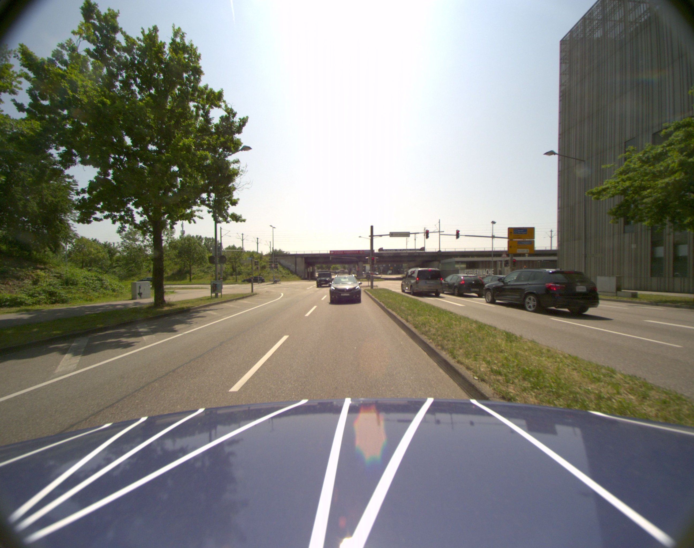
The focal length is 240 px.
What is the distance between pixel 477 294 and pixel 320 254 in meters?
54.3

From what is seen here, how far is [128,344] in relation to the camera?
6449mm

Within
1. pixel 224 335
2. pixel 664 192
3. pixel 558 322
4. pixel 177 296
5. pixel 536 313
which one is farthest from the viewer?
pixel 177 296

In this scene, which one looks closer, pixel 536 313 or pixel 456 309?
pixel 536 313

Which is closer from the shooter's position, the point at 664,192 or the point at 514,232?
the point at 664,192

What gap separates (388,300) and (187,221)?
12.7m

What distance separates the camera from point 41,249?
637 inches

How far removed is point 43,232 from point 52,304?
6653 millimetres

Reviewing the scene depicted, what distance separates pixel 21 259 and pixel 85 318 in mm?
12174

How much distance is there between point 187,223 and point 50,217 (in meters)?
8.45

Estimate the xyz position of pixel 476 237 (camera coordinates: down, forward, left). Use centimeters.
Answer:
(-392, 2421, -1273)

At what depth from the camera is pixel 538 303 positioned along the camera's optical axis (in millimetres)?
8808

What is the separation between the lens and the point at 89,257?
3391 cm

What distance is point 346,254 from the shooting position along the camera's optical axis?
212ft

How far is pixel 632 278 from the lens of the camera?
66.5 feet

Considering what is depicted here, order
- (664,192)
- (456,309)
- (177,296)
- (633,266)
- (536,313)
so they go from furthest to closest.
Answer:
(633,266)
(177,296)
(664,192)
(456,309)
(536,313)

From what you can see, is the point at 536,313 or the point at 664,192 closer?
the point at 536,313

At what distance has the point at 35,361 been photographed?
5.28 metres

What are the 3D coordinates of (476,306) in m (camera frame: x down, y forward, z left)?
(1.39, 11.49, -6.07)

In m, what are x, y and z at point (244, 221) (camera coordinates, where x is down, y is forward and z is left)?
(-3.34, 14.66, 6.23)

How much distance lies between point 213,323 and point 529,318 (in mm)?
11297

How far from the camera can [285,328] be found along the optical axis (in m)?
7.79

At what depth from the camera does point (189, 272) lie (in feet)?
206
